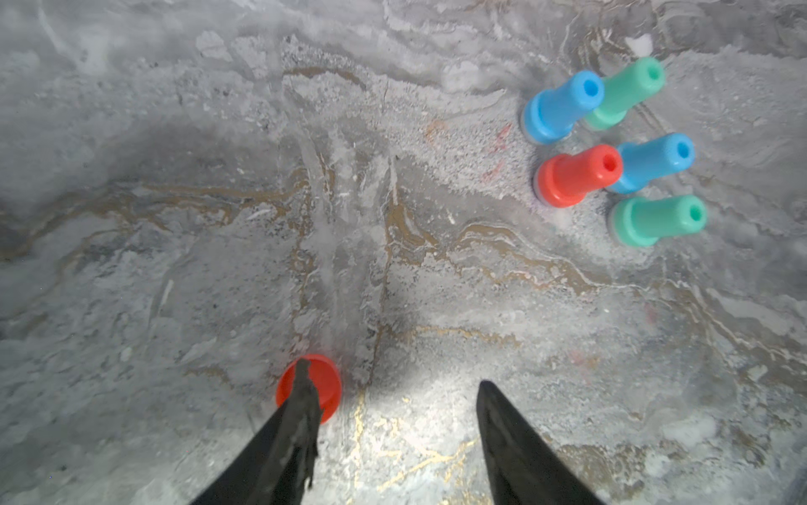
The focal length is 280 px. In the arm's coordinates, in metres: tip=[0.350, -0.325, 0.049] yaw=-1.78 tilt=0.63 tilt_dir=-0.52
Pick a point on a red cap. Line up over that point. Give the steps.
Red cap: at (327, 384)
Spot straight below the gripper: (380, 366)
Error right in the image ≈ -0.024 m
Error up in the image ≈ -0.003 m
Image right, in the arm's axes = (cos(yaw), sin(yaw)) = (cos(-1.78), sin(-1.78)) = (-0.208, -0.978)
Image up, in the arm's axes = (-sin(yaw), cos(yaw)) = (0.978, -0.208)
Move = error right × image right + error up × image up = -0.024 × (-0.208, -0.978) + (-0.003) × (0.978, -0.208) = (0.002, 0.024) m
Target = tip + move = (0.350, -0.325) + (0.002, 0.024) = (0.352, -0.301) m
Length of the move = √(0.002² + 0.024²) = 0.024 m
Already lined up (within 0.02 m)? 0.024 ≥ 0.02, so no
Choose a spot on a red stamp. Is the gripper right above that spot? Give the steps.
Red stamp: at (576, 174)
Spot straight below the gripper: (380, 366)
Error right in the image ≈ 0.089 m
Error up in the image ≈ 0.082 m
Image right, in the arm's axes = (cos(yaw), sin(yaw)) = (cos(-1.78), sin(-1.78)) = (-0.208, -0.978)
Image up, in the arm's axes = (-sin(yaw), cos(yaw)) = (0.978, -0.208)
Move = error right × image right + error up × image up = 0.089 × (-0.208, -0.978) + 0.082 × (0.978, -0.208) = (0.062, -0.104) m
Target = tip + move = (0.350, -0.325) + (0.062, -0.104) = (0.412, -0.429) m
Length of the move = √(0.062² + (-0.104)²) = 0.121 m
Lined up (within 0.02 m)? 0.121 ≥ 0.02, so no
